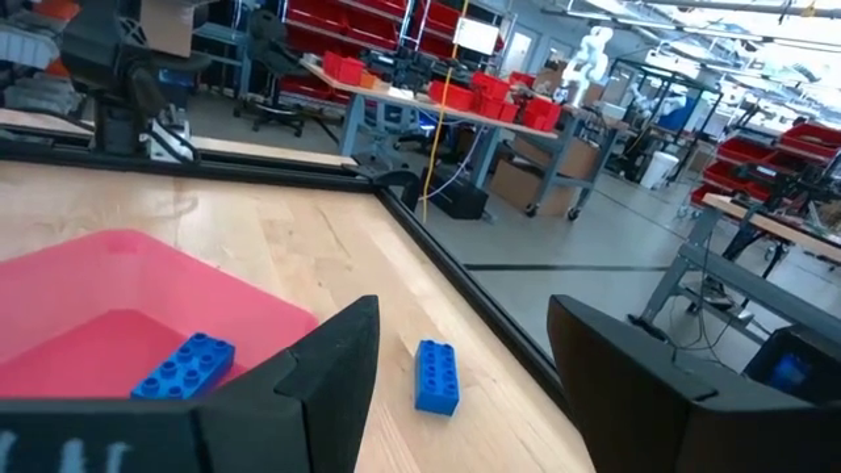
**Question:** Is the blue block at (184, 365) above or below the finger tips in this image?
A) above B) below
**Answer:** B

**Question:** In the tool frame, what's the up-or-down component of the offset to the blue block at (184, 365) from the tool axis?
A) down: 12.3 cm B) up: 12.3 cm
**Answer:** A

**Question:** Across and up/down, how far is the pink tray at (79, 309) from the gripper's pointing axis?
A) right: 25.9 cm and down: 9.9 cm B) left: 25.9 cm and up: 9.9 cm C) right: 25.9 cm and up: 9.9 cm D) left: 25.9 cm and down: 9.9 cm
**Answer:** D

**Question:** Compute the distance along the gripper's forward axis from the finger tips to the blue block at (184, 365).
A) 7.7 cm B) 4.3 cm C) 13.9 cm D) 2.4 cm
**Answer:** C

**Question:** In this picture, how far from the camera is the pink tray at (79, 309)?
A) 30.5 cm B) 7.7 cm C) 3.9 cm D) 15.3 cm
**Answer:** A

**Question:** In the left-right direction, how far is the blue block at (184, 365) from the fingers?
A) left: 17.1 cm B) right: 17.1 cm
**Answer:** A

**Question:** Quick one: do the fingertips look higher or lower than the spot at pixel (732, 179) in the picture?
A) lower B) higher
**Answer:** A

